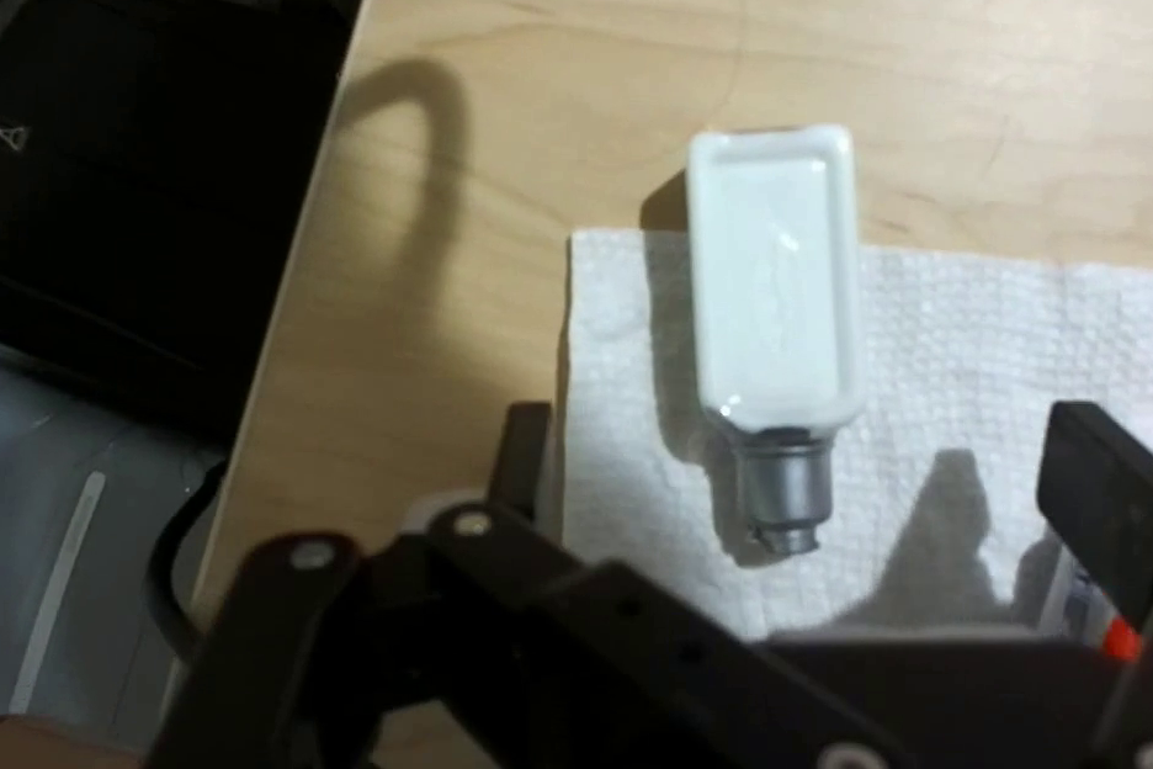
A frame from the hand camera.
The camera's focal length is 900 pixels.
Q1. Seen from the wrist camera, is moving the small white bottle toward the paper towel at x=961, y=361 a move to the right or to the left?
A1. right

Q2. Is the small white bottle narrow enough to fit between fingers that open to 1.3cm? Yes or no?
A2. no

